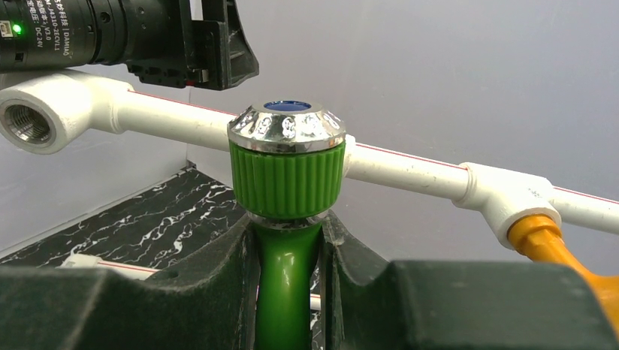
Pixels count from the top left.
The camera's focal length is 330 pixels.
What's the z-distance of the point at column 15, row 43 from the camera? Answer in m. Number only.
0.156
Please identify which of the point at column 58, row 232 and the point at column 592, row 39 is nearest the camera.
point at column 592, row 39
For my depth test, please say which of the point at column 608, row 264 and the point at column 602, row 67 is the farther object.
point at column 608, row 264
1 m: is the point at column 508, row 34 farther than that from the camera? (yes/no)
No.
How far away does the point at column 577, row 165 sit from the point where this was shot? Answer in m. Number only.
0.523
